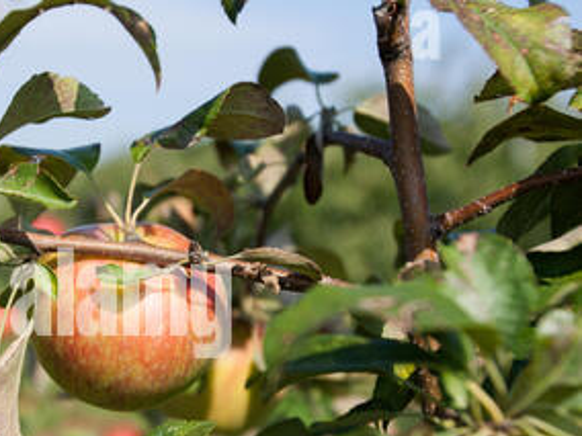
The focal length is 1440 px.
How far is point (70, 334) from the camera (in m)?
0.626
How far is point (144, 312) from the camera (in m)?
0.629
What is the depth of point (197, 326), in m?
0.639
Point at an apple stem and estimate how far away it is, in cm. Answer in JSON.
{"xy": [130, 199], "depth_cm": 66.7}
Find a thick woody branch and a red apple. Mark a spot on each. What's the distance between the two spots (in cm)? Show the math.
Thick woody branch: at (82, 246), depth ≈ 59.1 cm
Red apple: at (126, 324), depth ≈ 63.0 cm
Difference in the image plane ≈ 3.7 cm
Depth difference = 63.0 - 59.1 = 3.9 cm
Straight-line distance = √(difference in the image plane² + depth difference²) = √(3.7² + 3.9²) = 5.4 cm
